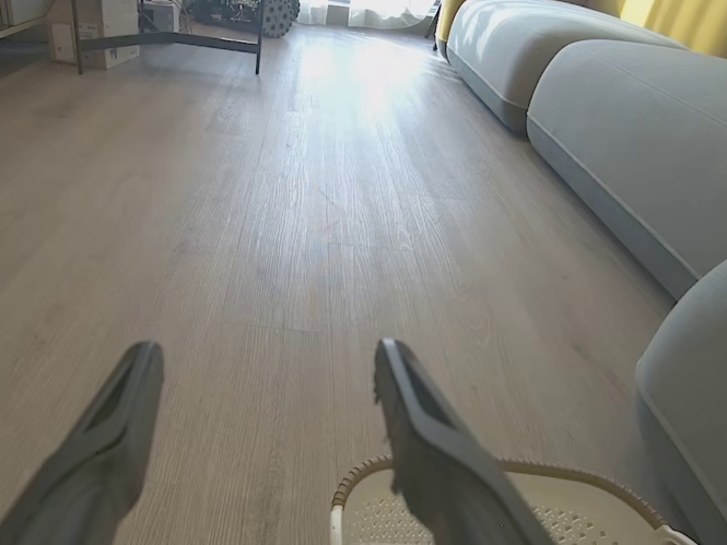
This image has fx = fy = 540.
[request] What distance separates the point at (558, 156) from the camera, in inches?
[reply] Around 62.7 inches.
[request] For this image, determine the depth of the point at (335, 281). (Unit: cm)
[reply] That's 102.5 centimetres.
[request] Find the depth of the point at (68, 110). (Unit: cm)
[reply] Depth: 163.9 centimetres.
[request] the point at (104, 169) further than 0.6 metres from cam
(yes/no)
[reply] yes
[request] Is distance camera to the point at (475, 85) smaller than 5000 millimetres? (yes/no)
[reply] yes
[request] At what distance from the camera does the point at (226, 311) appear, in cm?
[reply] Its depth is about 88.6 centimetres.
